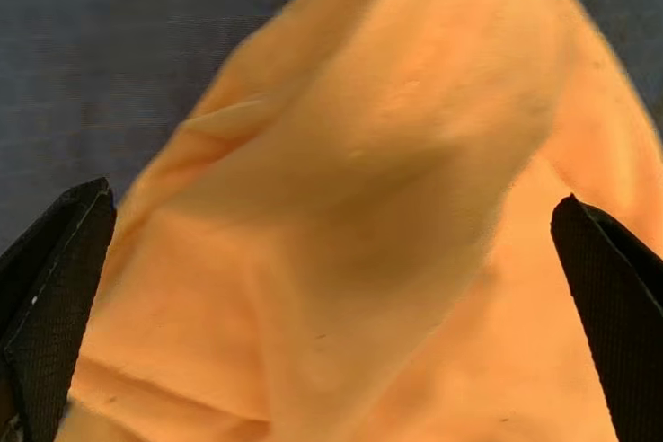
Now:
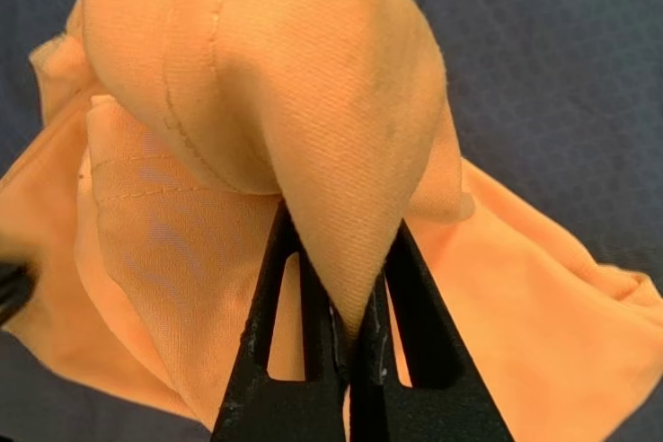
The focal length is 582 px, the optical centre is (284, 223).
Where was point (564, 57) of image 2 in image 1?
out of view
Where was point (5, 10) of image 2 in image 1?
[219, 6]
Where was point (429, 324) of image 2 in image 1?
on the gripper
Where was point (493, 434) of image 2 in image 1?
on the gripper
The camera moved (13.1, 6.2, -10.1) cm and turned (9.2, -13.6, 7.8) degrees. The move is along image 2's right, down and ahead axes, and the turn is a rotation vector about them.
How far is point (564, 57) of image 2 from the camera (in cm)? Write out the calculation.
In image 1: out of view, so can't triangulate
Depth ≈ 23.7 cm
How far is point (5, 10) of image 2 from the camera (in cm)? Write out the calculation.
In image 1: (219, 6)
Lens distortion: small
Corrected for the turn = (219, 6) rotated by (-9.2, 13.6, -7.8) degrees = (336, 109)
Shift in x = 336 - 5 = 331 px
Pixels from centre = 336 - 284 = 52 px
Depth = (focal length · move right - pixels from centre · move ahead) / shift = (582 · 13.1 - 52 · (-10.1)) / 331 = (7624.2 - (-525.2)) / 331 = 8149.4 / 331 = 24.6 cm
